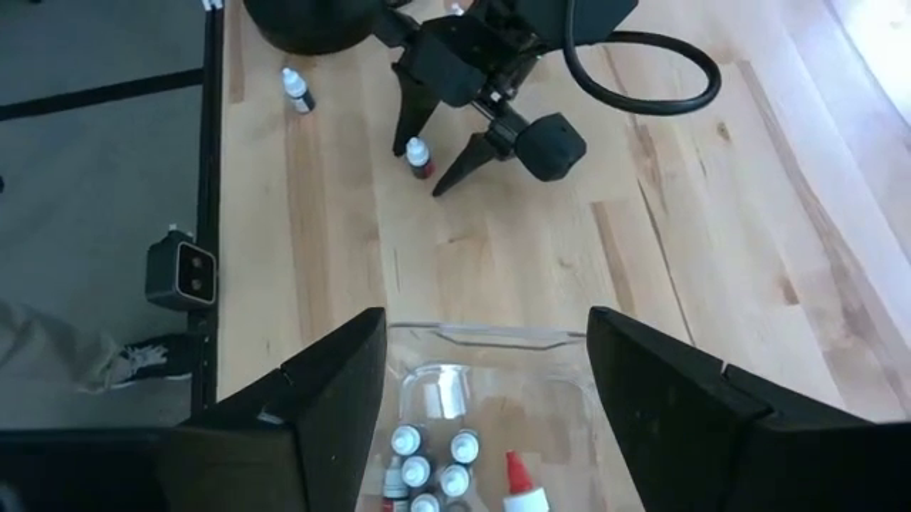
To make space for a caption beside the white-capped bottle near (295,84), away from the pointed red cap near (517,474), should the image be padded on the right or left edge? left
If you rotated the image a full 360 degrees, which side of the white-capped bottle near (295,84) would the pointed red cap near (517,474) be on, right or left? right
